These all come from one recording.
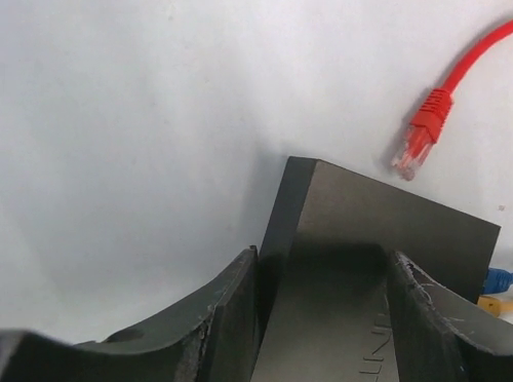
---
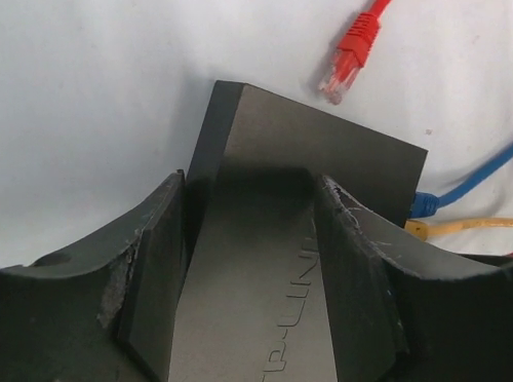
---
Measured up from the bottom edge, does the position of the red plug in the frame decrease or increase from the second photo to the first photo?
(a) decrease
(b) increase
(a) decrease
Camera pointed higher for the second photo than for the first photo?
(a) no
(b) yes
(a) no
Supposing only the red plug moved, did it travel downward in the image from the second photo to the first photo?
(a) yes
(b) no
(a) yes
